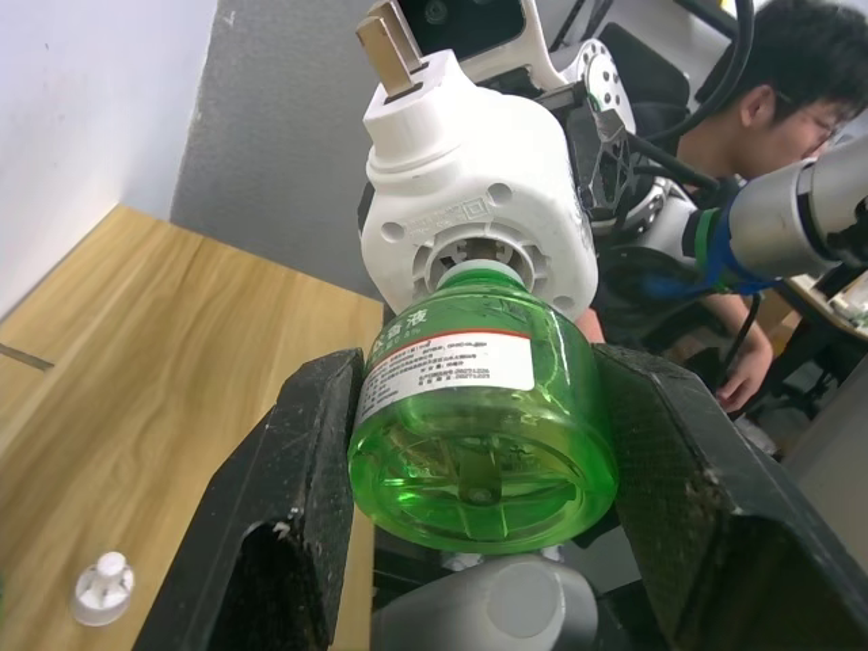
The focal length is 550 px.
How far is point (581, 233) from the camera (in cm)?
12.1
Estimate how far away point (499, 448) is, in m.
0.078
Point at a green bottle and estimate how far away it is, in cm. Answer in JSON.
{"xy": [480, 453], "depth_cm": 7.9}
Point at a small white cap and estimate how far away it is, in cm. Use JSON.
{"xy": [103, 586], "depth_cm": 26.7}
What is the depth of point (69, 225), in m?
0.437
